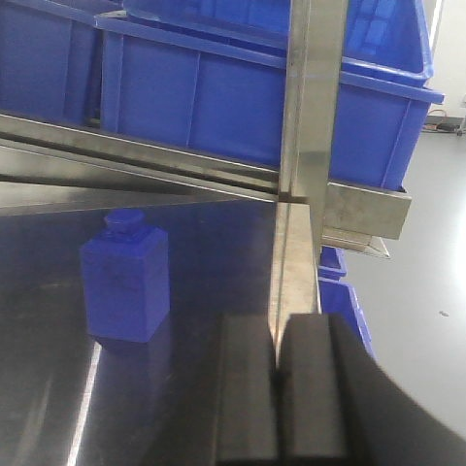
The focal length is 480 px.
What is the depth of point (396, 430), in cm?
7.2
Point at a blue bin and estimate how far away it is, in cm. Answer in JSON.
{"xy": [33, 49], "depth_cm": 67.8}
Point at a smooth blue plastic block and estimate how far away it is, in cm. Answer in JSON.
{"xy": [124, 259], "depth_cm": 31.2}
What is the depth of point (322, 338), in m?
0.103
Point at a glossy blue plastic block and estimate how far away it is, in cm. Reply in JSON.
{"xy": [338, 295], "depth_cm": 124.0}
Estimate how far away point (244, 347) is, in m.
0.099
